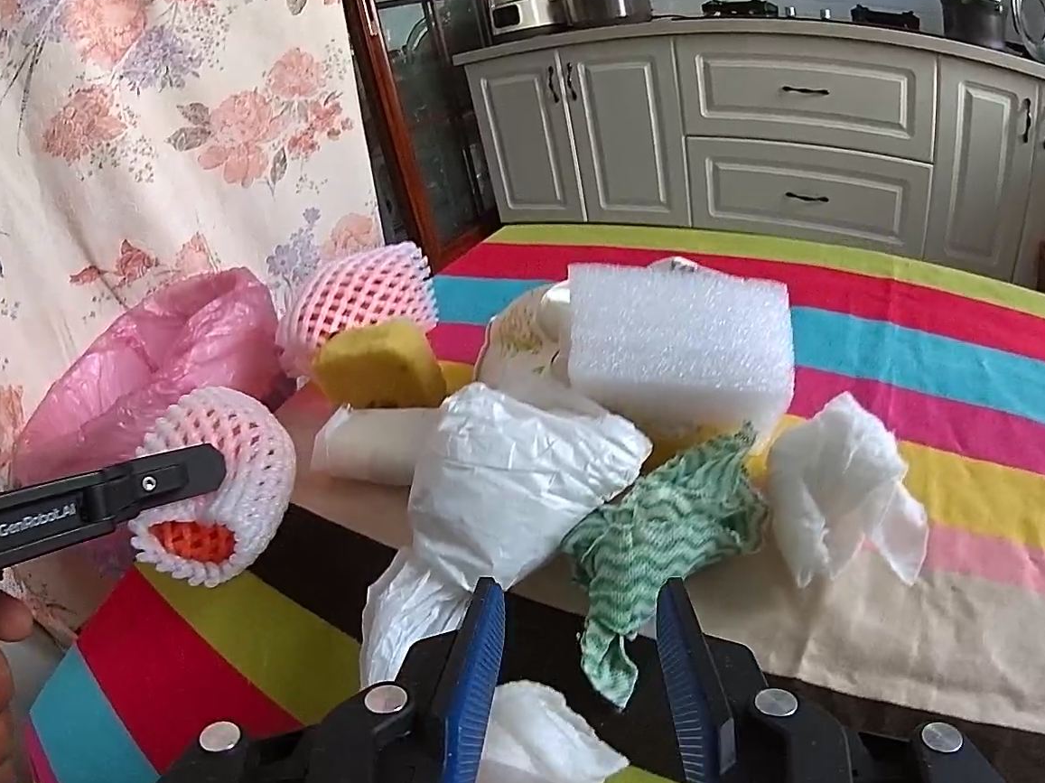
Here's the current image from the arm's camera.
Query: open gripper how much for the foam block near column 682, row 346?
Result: 8.2 centimetres
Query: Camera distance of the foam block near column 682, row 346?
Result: 19.4 centimetres
